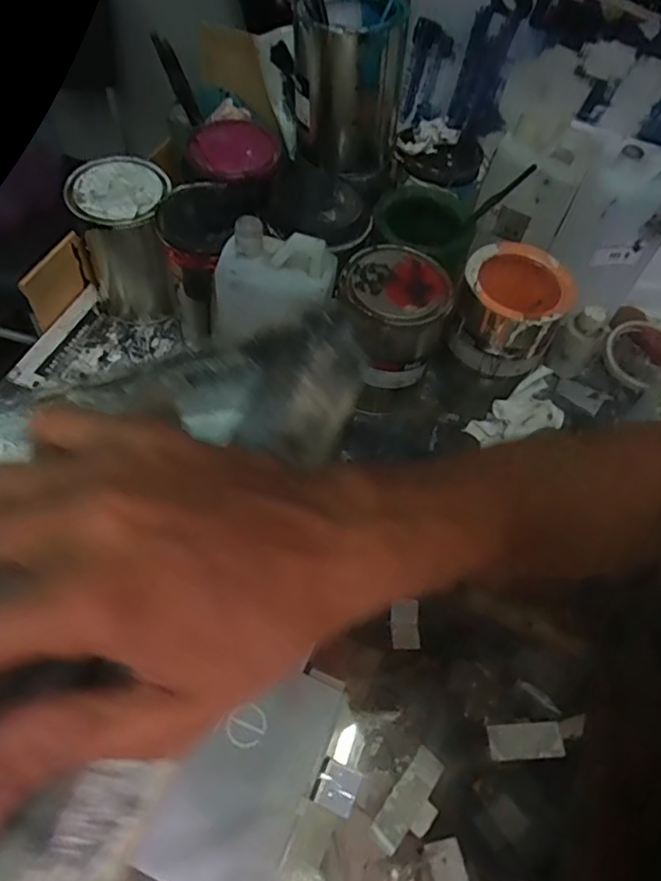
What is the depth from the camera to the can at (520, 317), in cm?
62.6
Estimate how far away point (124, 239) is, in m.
0.621
